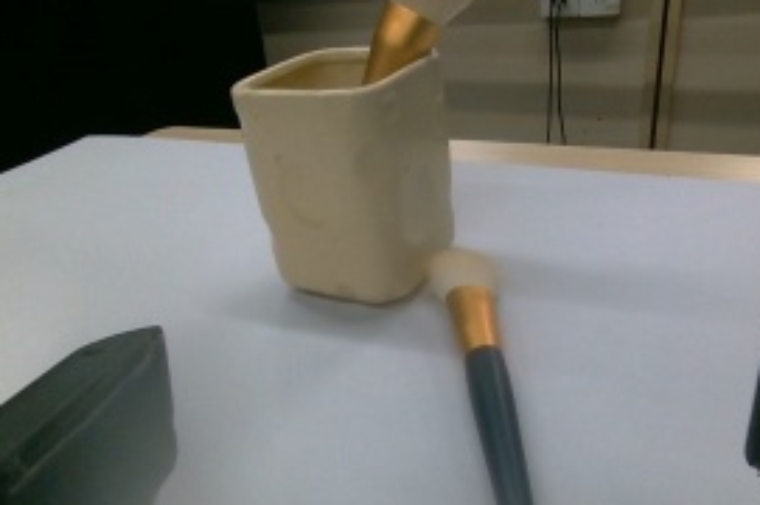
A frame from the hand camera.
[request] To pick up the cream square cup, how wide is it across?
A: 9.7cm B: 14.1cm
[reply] A
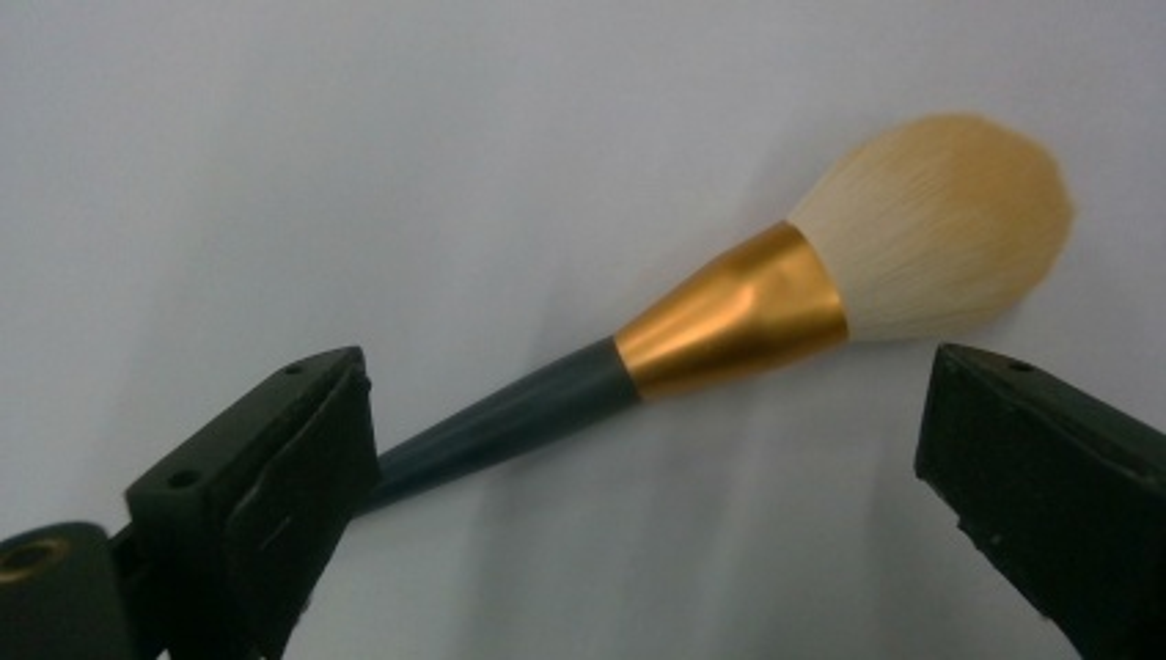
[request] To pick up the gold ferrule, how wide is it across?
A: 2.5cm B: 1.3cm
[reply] A
